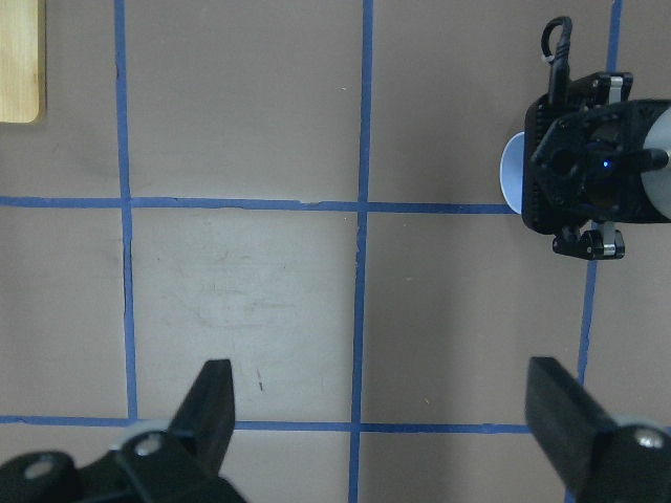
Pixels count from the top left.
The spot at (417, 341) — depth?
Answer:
The spot at (417, 341) sits about 20.5 inches away.
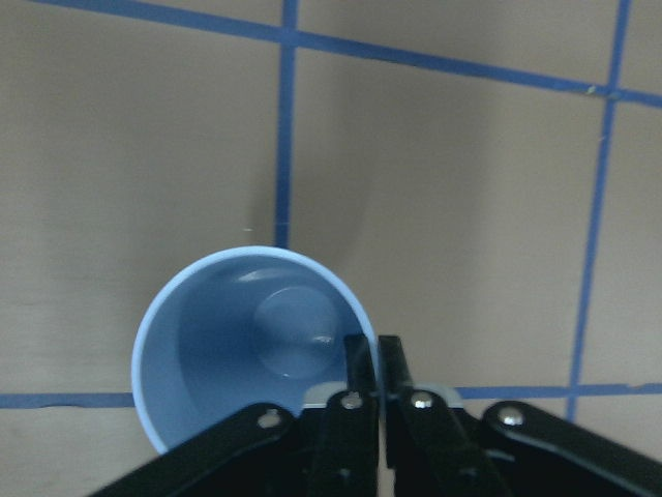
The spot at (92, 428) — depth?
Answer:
The spot at (92, 428) sits about 12.2 inches away.
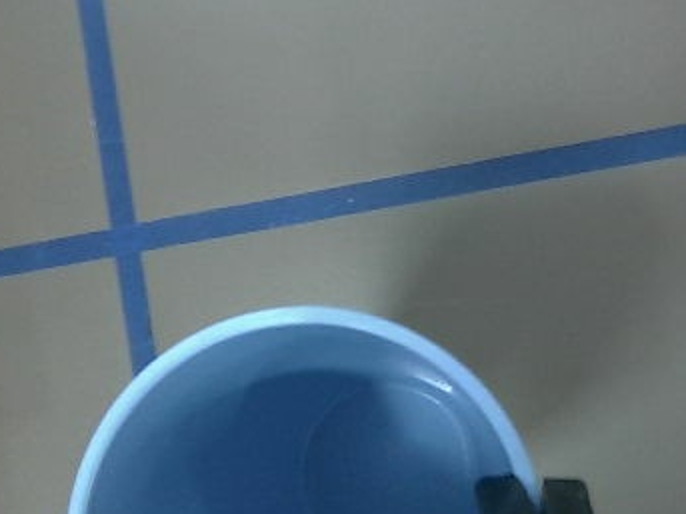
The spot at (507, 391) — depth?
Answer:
The spot at (507, 391) sits about 11.9 inches away.
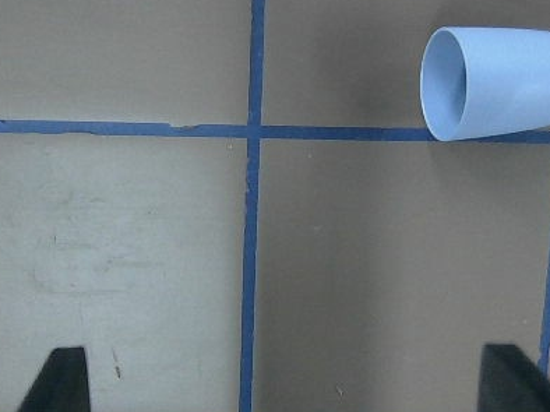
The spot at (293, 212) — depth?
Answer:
The spot at (293, 212) sits about 20.1 inches away.
